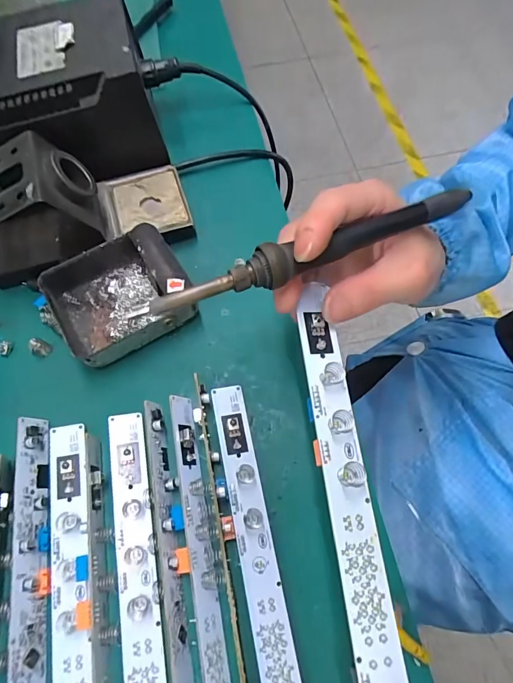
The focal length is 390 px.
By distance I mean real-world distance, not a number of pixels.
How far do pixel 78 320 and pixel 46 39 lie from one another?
20.9cm

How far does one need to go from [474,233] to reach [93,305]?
0.889ft

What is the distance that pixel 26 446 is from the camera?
247 millimetres

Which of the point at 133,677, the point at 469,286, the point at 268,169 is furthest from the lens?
the point at 268,169

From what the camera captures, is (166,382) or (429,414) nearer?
(166,382)

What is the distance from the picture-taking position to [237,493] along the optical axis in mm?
243

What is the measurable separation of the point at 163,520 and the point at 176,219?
0.737 ft

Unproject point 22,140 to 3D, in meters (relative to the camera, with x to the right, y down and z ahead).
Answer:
(-0.165, -0.142, 0.277)

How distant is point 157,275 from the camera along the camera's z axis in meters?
0.278

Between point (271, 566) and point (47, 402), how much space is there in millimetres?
187

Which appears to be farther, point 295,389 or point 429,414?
point 429,414

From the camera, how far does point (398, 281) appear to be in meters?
0.220

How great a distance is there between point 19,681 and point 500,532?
34.7 cm

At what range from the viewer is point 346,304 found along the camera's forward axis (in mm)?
217

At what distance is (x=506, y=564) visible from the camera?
320mm

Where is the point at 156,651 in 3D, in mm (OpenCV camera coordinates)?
(-55, 171, 213)

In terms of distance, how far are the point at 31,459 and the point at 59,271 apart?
13.3 centimetres

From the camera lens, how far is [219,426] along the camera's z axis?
260 millimetres

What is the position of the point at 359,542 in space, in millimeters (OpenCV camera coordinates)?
(47, 92, 180)

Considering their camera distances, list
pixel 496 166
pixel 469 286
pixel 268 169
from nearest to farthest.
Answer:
1. pixel 469 286
2. pixel 496 166
3. pixel 268 169

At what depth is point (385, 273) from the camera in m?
0.221

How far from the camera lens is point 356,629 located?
0.544 ft

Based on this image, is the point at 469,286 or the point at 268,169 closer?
the point at 469,286
